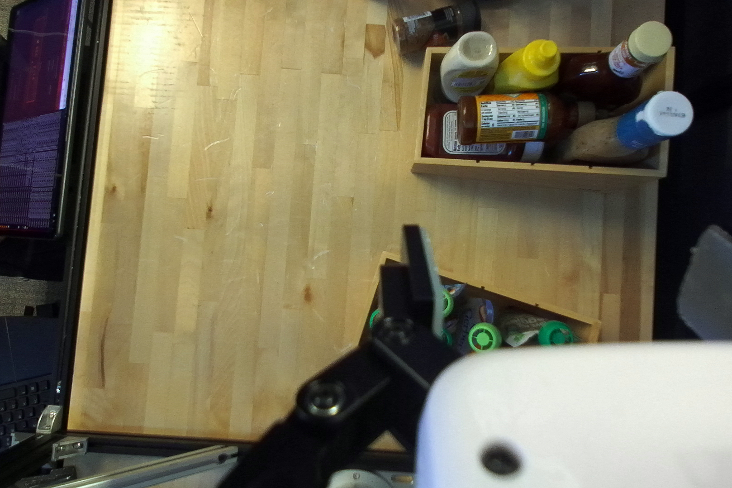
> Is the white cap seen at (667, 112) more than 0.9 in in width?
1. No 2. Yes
2
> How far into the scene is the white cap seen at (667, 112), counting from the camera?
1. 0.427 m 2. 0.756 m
1
